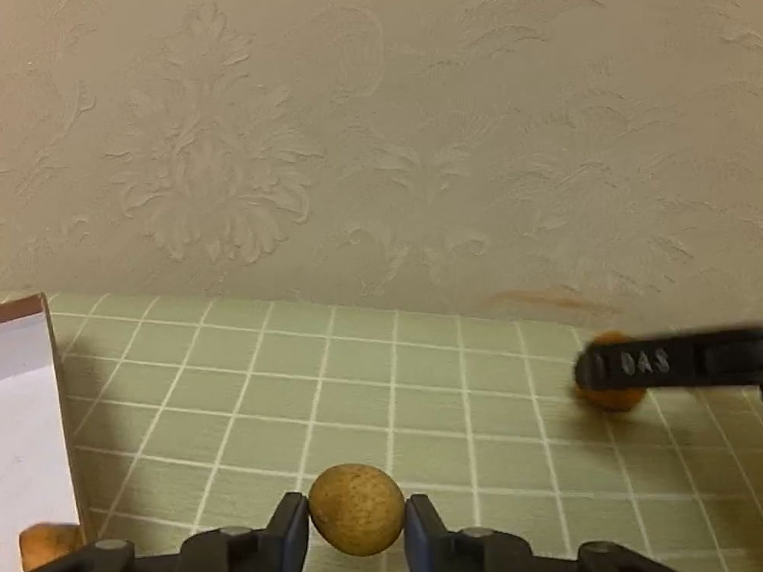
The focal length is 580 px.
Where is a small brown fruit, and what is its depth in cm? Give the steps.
Position in the image: (357, 503)
Opposite edges: (356, 463), (356, 555)
Size in the image = 555 - 463 = 92 px
Physical size ~ 2.5 cm
Depth = focal length * physical size / size in the image = 580 * 2.5 / 92 = 15.8 cm
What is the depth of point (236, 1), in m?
0.272
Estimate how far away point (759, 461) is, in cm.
25.8
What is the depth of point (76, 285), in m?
0.382
